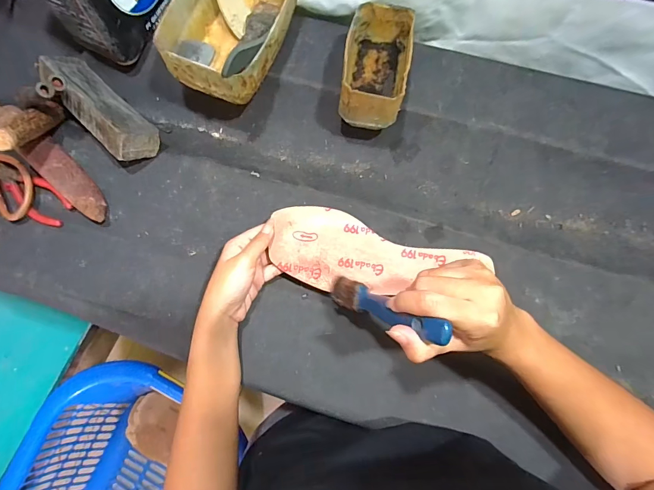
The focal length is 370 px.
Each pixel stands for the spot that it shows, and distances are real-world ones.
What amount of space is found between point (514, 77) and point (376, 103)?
197 mm

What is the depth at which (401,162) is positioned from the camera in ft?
1.606

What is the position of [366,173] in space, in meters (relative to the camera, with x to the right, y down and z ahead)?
(0.049, -0.092, 0.487)

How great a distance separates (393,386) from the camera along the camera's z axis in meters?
0.388

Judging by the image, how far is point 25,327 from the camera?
2.069 ft

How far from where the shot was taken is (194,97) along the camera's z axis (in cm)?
49.7

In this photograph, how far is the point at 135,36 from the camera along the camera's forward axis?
1.480 feet

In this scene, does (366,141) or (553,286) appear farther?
(366,141)

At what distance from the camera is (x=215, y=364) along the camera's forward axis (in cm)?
34.9

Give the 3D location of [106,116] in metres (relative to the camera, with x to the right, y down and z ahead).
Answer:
(-0.252, -0.146, 0.405)

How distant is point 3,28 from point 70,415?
625 mm

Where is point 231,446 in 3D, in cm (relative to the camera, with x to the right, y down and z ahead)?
(-9.4, 19.4, 35.2)

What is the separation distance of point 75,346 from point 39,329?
73 mm

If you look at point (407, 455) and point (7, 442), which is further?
point (7, 442)

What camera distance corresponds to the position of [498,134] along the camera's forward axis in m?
0.470

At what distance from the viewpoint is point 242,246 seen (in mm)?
380

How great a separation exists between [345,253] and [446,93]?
0.819 feet

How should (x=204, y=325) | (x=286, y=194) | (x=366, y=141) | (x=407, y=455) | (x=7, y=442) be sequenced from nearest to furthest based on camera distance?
(x=407, y=455)
(x=204, y=325)
(x=286, y=194)
(x=366, y=141)
(x=7, y=442)

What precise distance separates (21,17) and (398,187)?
576 millimetres

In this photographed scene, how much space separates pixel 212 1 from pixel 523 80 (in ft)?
1.331

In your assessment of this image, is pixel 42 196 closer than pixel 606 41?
Yes

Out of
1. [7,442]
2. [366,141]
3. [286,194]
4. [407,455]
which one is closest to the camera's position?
[407,455]

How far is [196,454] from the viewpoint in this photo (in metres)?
0.331
